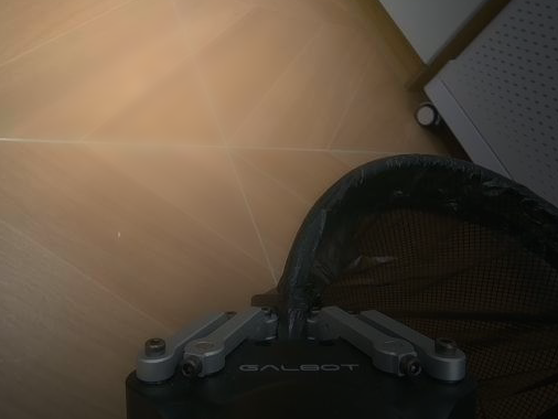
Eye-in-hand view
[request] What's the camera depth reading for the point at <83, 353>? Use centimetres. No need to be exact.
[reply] 40
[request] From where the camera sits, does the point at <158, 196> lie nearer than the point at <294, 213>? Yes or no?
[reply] Yes.
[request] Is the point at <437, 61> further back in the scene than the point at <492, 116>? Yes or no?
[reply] Yes.
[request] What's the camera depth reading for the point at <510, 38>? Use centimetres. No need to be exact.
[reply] 79
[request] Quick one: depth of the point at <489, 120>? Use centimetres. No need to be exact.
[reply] 83
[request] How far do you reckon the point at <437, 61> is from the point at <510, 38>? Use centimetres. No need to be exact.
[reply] 18
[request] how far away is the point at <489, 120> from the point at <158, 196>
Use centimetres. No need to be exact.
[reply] 64
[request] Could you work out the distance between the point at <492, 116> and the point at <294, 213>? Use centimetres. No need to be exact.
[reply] 46
